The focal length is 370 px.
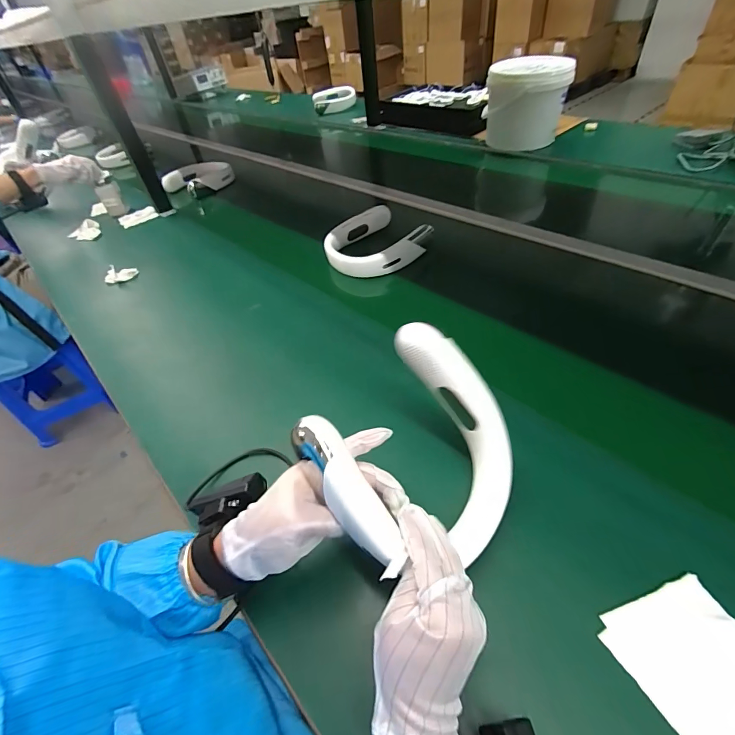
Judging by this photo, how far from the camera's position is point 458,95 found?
1435 mm

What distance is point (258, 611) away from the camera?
359mm

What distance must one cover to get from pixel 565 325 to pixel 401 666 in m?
1.523

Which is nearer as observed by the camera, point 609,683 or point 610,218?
point 609,683

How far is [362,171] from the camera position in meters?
1.535

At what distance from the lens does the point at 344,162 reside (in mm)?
1554

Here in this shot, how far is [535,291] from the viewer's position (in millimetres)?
1546

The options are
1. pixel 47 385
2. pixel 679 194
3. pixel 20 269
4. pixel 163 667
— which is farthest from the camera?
pixel 47 385

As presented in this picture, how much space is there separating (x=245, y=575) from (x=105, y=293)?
2.617ft

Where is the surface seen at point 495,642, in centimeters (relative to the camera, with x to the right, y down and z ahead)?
(10.9, 23.4, 31.6)

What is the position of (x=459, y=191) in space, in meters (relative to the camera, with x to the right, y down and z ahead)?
(0.345, -0.656, 1.389)

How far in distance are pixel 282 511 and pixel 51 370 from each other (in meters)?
2.169

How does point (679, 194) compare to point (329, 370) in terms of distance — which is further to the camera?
point (679, 194)

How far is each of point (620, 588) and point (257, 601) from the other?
335mm

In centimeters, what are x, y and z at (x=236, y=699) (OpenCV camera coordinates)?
(-9.4, 23.7, 26.5)

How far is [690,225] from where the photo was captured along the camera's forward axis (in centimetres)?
116.6

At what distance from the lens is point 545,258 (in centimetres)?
150.3

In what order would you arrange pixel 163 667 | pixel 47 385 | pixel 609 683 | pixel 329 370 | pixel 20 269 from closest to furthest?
pixel 163 667 → pixel 609 683 → pixel 329 370 → pixel 20 269 → pixel 47 385

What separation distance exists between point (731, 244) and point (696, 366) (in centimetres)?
39.2

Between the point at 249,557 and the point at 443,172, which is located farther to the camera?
the point at 443,172

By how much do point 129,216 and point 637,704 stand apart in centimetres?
141.4

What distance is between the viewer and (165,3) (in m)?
0.579

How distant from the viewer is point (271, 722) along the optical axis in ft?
0.910
